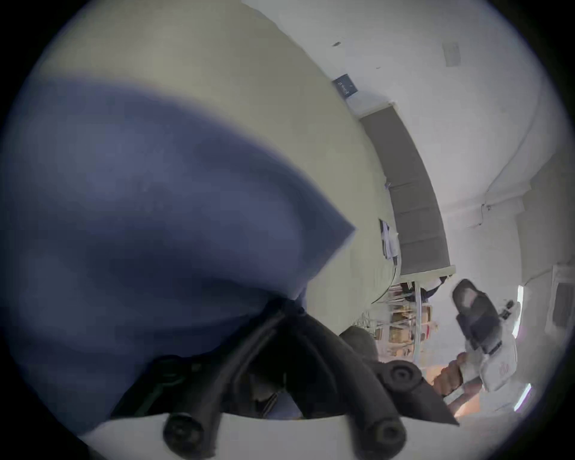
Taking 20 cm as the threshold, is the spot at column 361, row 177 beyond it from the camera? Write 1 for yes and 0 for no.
1
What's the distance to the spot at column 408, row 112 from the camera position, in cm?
95.4 cm
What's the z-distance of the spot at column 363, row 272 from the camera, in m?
0.347 m
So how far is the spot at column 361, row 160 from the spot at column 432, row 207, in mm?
540 mm
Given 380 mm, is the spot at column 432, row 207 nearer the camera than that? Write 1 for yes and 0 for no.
0
